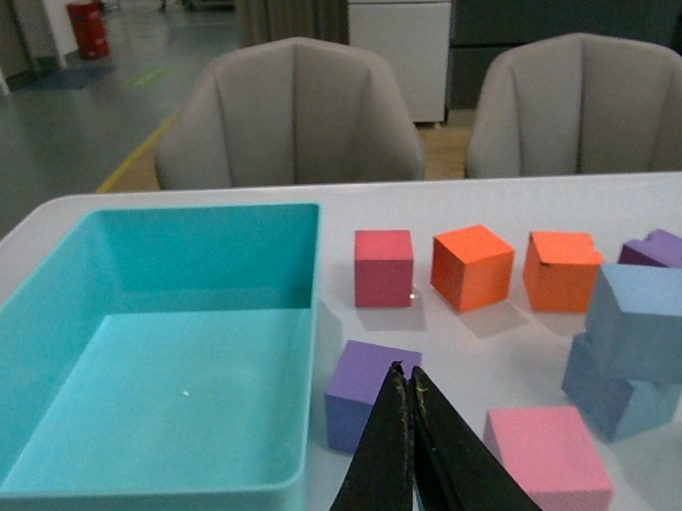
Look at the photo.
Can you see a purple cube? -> yes
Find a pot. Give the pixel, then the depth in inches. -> no pot visible
